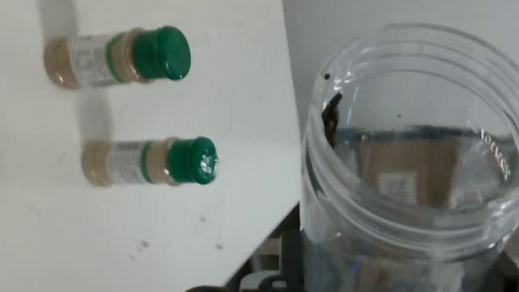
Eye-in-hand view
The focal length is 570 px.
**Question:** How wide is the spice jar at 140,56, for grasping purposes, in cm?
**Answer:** 3.3 cm

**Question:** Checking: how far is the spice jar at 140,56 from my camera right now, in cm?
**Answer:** 38.3 cm

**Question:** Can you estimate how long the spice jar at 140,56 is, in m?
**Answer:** 0.107 m

